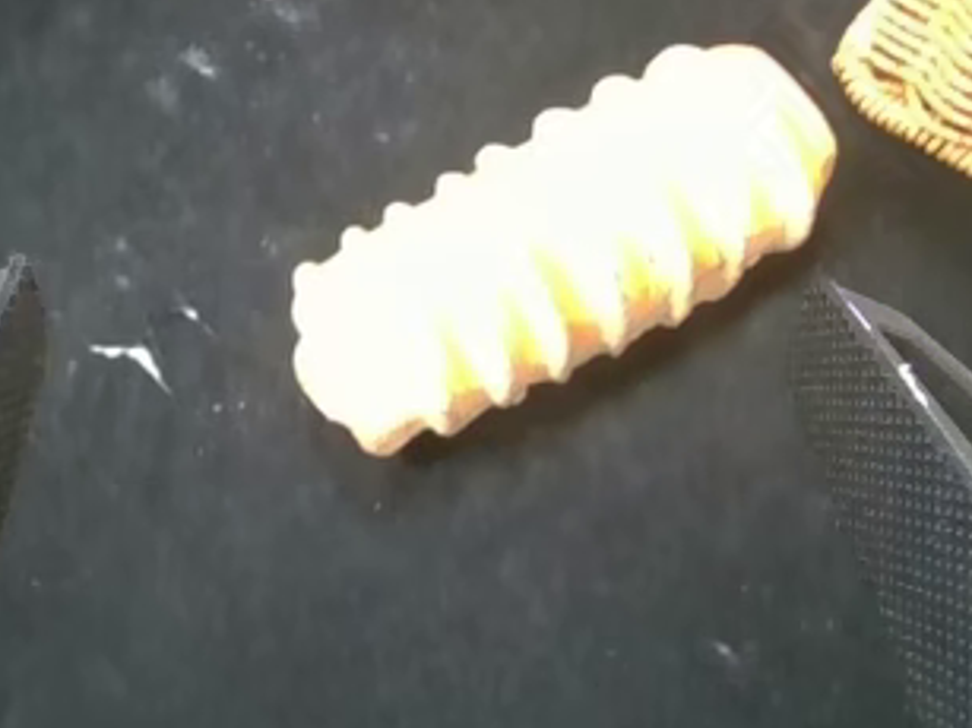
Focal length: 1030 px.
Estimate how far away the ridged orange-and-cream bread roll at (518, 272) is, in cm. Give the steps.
Real span: about 14.6 cm
Endpoints: (309, 398), (809, 99)
Apparent span = sqrt((809 - 309)^2 + (398 - 99)^2) = 583 px
Distance = focal length * real span / apparent span = 1030 * 14.6 / 583 = 25.8 cm
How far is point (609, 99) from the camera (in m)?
0.276
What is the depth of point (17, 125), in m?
0.343
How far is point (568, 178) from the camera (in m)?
0.263
